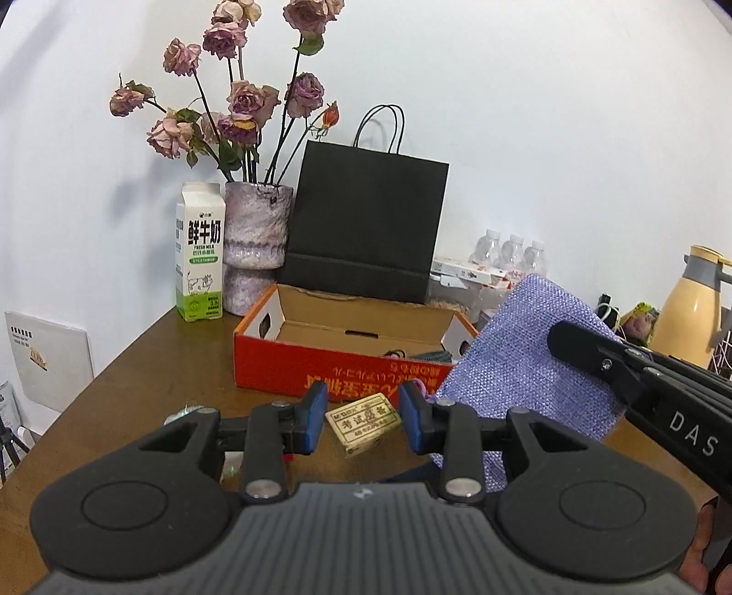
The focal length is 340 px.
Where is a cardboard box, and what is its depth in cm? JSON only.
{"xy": [329, 327], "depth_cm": 60.8}
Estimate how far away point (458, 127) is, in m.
0.635
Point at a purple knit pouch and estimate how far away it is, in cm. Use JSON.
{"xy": [509, 368], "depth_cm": 18.0}
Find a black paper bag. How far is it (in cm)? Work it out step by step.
Position in the image: (364, 219)
Endpoints: (293, 210), (436, 237)
Span in pixels = sqrt((436 - 293)**2 + (237 - 210)**2) = 146 px
Physical span ~ 25.1 cm
Depth = focal length * physical span / span in pixels = 340 * 25.1 / 146 = 58.5 cm
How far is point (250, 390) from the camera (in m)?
0.389
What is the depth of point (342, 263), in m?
0.592
